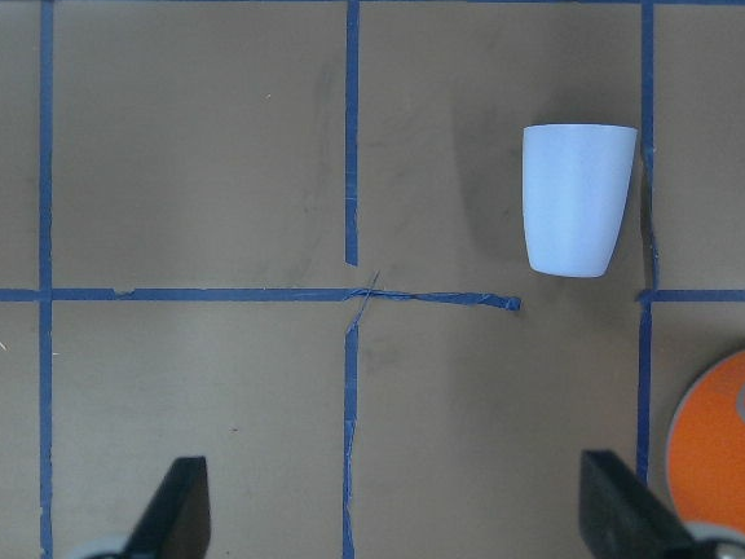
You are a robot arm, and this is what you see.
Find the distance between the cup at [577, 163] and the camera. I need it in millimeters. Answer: roughly 413 mm
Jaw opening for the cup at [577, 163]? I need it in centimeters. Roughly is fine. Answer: roughly 7 cm
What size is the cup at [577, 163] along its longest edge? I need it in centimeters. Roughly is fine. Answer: roughly 11 cm
